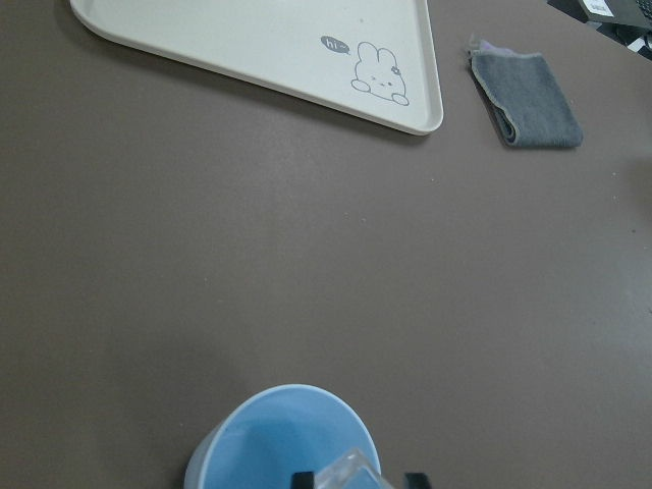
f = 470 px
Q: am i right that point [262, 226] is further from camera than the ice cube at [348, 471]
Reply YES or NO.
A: YES
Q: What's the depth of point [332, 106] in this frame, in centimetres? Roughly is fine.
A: 38 cm
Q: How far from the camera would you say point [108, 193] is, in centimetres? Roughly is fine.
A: 28 cm
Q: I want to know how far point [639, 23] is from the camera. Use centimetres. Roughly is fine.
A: 89 cm
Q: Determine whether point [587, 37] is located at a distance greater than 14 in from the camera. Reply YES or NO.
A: YES
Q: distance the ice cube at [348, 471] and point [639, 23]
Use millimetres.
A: 1047 mm
